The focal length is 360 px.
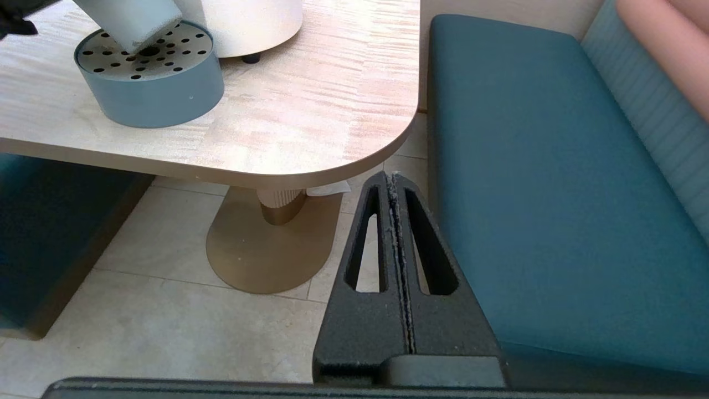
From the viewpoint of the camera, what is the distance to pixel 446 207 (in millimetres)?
740

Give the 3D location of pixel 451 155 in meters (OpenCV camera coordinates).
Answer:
(0.223, -0.105, 0.826)

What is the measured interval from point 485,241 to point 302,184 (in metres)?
0.461

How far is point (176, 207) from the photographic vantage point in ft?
3.795

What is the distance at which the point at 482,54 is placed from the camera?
1119mm

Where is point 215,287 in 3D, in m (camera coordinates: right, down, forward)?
(-0.389, 0.243, 0.995)

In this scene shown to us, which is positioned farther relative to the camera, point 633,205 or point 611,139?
point 611,139

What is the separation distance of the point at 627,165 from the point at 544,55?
496 millimetres

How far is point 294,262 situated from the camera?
41.33 inches

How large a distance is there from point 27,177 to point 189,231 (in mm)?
424

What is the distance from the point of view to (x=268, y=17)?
0.387m

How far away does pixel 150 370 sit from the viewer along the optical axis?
85.6 cm

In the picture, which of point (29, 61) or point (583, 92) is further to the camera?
point (583, 92)

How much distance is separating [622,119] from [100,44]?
1.139 m

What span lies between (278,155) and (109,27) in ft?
0.556

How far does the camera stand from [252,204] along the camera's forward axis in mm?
1172

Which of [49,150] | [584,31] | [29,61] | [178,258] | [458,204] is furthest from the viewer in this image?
[584,31]

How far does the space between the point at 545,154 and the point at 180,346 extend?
1.007 metres

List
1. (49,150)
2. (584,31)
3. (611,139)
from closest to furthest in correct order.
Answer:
(49,150) → (611,139) → (584,31)

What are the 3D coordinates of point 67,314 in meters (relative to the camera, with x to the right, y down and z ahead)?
(-0.749, 0.297, 0.922)

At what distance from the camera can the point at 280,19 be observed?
40.2cm

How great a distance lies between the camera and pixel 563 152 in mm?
844

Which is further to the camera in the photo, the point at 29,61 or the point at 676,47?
the point at 676,47
